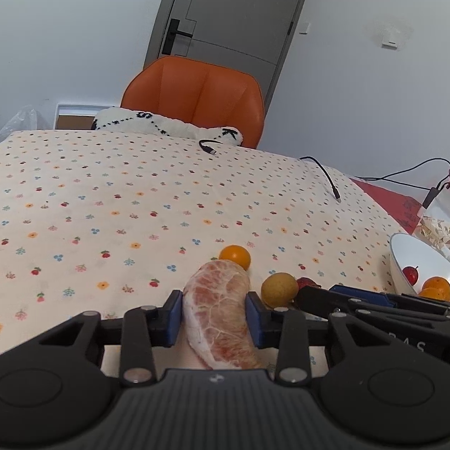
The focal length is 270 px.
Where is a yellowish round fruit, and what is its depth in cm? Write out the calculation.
Location: (278, 289)
Edges: (267, 277), (289, 301)
Apparent span = √((289 − 267)² + (301 − 277)²) = 33 px
Physical span ≈ 2.3 cm
Depth = focal length × physical span / apparent span = 270 × 2.3 / 33 = 18.8 cm
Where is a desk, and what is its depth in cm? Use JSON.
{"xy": [75, 210], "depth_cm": 22.1}
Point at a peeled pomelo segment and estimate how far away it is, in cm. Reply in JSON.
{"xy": [218, 313], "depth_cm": 13.6}
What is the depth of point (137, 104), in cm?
75.9
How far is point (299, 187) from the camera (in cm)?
41.4
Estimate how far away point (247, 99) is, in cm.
78.3
